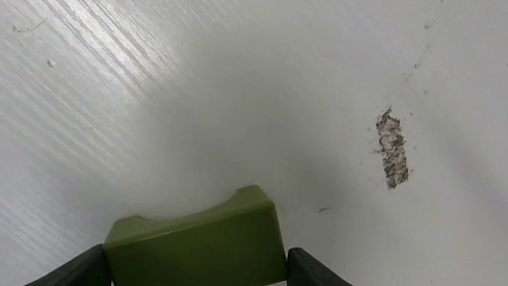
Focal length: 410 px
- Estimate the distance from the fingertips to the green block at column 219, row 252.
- 1.2 centimeters
